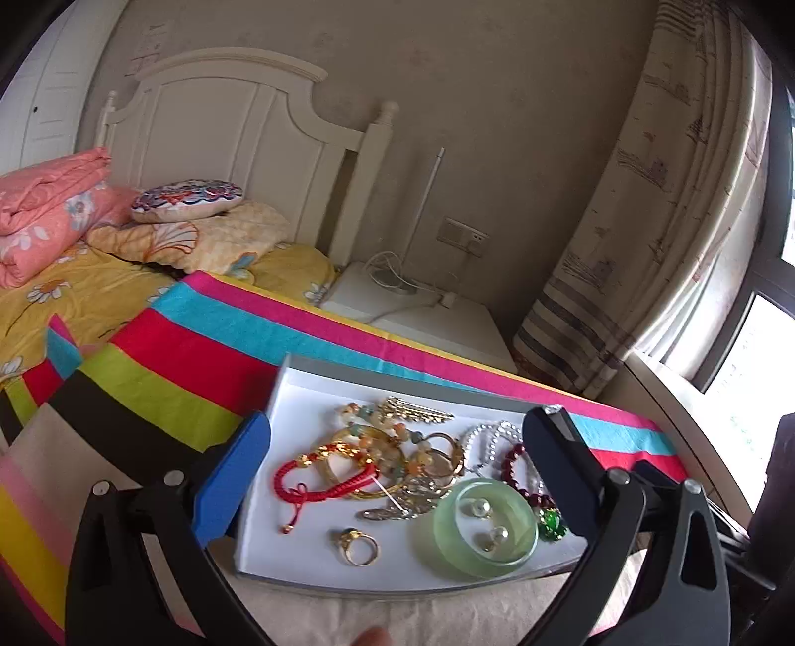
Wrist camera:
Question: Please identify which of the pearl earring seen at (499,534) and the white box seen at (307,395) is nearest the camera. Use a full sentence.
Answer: When the pearl earring seen at (499,534) and the white box seen at (307,395) are compared by distance to the camera, the closer is the pearl earring.

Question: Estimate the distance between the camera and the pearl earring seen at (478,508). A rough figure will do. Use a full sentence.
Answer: The z-distance from the camera to the pearl earring seen at (478,508) is 19 centimetres.

